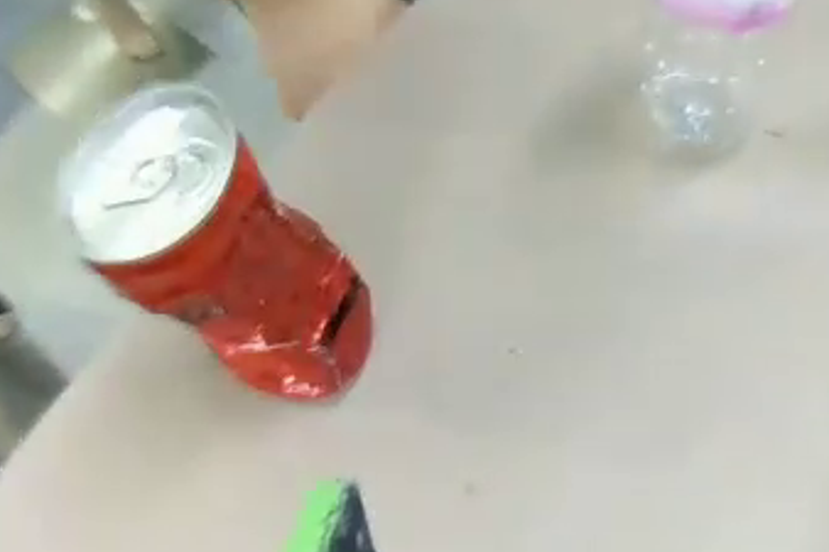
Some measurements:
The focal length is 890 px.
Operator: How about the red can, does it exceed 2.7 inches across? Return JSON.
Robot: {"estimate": false}
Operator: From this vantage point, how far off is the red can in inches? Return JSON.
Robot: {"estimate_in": 8.1}
